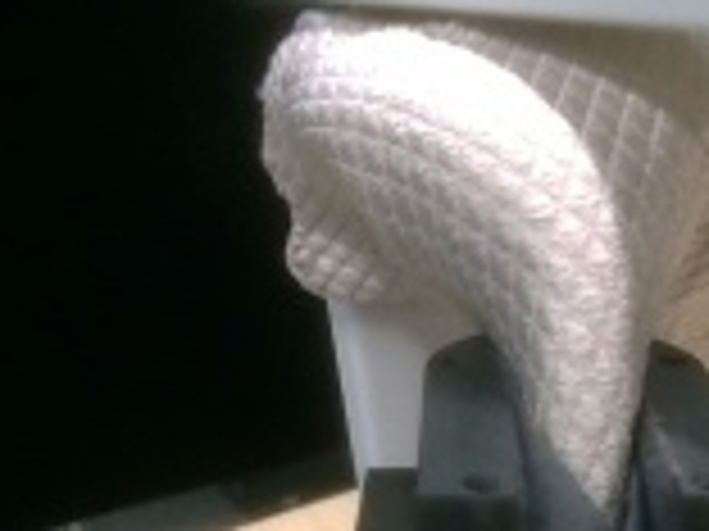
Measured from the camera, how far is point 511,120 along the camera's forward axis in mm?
81

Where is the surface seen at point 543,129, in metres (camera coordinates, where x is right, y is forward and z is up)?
(0.016, 0.081, 0.011)

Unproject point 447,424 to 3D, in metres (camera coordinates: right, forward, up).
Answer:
(0.008, 0.081, -0.013)

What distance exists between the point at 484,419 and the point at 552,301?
0.037 feet

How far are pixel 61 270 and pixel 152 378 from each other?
5.32 inches

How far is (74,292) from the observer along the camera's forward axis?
89.5 cm

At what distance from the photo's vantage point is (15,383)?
0.883 metres

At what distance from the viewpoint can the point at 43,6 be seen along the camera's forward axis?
0.847m

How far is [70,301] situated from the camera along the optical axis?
0.895 m

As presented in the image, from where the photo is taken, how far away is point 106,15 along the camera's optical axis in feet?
2.871

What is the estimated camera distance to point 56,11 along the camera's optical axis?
2.798 feet

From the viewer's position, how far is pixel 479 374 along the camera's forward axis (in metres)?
0.088

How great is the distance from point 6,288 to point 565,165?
2.763 ft

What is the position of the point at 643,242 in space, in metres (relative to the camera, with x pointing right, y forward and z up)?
(0.024, 0.082, 0.002)

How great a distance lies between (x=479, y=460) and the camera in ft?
0.246
